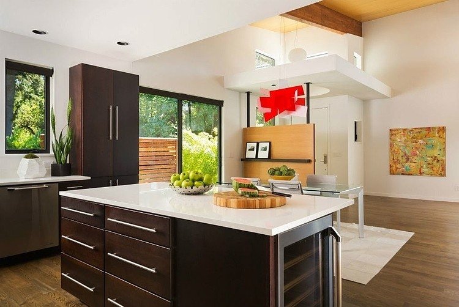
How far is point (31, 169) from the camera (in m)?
3.879
